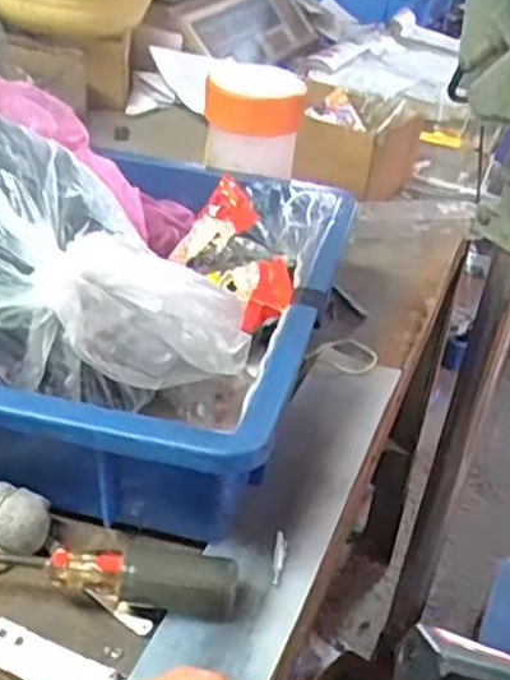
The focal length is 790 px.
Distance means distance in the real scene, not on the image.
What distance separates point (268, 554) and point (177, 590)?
0.06m

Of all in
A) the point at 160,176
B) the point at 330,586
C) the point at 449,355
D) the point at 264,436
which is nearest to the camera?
the point at 264,436

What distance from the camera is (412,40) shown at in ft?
3.85

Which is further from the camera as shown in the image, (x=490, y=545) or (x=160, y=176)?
(x=490, y=545)

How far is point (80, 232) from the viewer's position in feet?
1.25

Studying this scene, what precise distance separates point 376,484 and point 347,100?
0.63m

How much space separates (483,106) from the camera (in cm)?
52.1

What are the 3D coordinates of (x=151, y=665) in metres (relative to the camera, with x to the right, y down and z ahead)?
(-0.042, 0.131, 0.317)

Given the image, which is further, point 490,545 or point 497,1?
point 490,545

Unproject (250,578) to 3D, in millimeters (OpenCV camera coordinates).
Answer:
(-2, 109, 359)

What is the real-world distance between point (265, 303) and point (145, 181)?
0.563ft

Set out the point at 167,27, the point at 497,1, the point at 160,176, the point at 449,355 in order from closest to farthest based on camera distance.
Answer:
the point at 497,1 < the point at 160,176 < the point at 167,27 < the point at 449,355

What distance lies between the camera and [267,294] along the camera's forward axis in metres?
0.45

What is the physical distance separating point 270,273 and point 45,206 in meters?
0.14

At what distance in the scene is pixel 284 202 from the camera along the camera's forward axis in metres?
0.53

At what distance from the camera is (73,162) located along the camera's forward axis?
16.51 inches

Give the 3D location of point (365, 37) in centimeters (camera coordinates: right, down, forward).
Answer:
(16.0, -43.7, 116.2)

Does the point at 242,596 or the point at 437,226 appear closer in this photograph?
the point at 242,596

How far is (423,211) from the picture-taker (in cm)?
67.1

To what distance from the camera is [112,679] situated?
0.32 m

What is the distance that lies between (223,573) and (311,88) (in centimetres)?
55.6

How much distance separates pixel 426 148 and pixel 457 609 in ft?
2.37

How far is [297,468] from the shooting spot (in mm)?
418
